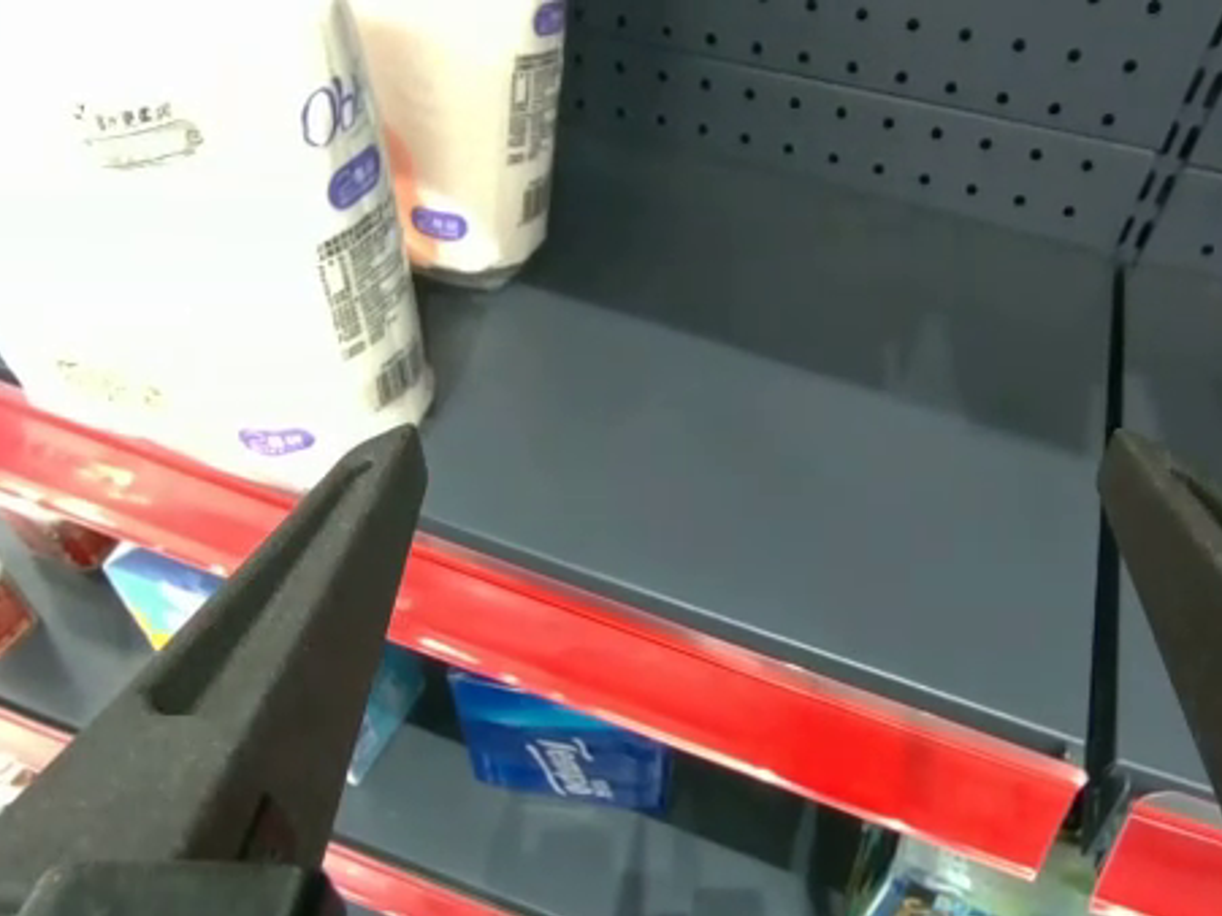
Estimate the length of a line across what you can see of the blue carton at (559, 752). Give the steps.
True size ≈ 14.7 cm
Edges: (462, 723), (664, 784)
Apparent size = √((664 − 462)² + (784 − 723)²) = 211 px
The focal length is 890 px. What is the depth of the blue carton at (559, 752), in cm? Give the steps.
Distance = focal length × true size / apparent size = 890 × 14.7 / 211 = 62.0 cm
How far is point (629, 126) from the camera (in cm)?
50.8
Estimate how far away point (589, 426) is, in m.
0.348
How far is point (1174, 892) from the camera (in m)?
0.270
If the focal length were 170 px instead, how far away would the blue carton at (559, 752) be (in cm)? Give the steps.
Distance = focal length × true size / apparent size = 170 × 14.7 / 211 = 11.8 cm
